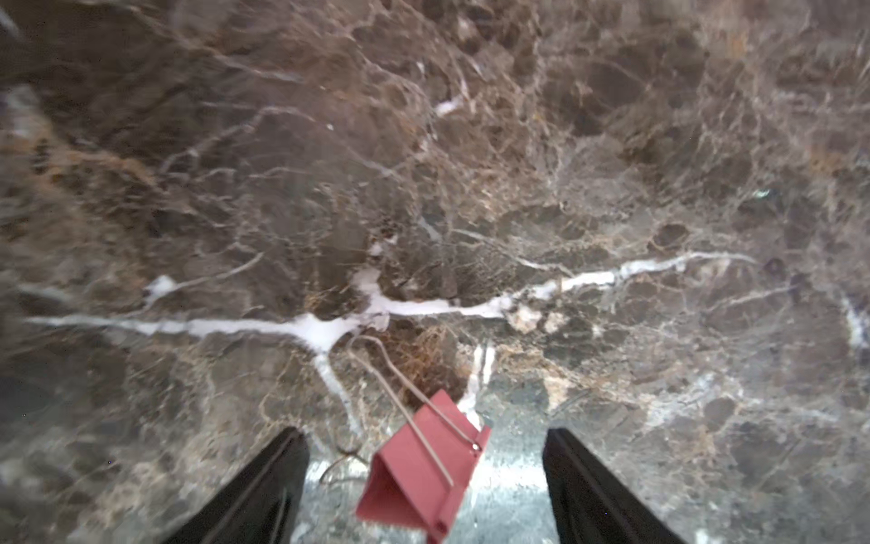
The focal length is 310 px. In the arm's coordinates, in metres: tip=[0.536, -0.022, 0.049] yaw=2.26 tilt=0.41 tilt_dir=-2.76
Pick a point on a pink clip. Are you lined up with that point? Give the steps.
Pink clip: at (419, 474)
Going straight down, the gripper lands at: (424, 438)
Error right in the picture: about -0.002 m
Error up in the picture: about -0.007 m
Picture right, in the arm's axes = (cos(yaw), sin(yaw)) = (cos(2.26), sin(2.26)) = (-0.636, 0.772)
Picture up, in the arm's axes = (-sin(yaw), cos(yaw)) = (-0.772, -0.636)
Move = error right * picture right + error up * picture up = -0.002 * (-0.636, 0.772) + (-0.007) * (-0.772, -0.636) = (0.007, 0.003) m
New position = tip + move = (0.536, -0.022) + (0.007, 0.003) = (0.543, -0.019) m
Length of the move = sqrt(0.007^2 + 0.003^2) = 0.008 m
Lined up (within 0.02 m)? 0.008 < 0.02, so yes
